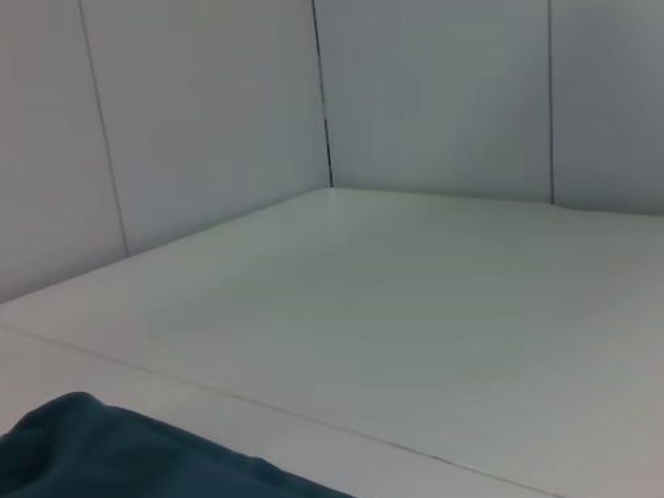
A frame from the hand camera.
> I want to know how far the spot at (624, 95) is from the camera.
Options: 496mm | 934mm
934mm
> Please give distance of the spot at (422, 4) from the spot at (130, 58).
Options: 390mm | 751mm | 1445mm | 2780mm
390mm
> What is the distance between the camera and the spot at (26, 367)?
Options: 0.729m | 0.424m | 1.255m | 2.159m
0.729m
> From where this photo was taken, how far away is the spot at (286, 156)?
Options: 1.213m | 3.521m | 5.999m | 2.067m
1.213m
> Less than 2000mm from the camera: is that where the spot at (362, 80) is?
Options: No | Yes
Yes
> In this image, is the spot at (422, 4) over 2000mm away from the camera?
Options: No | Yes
No
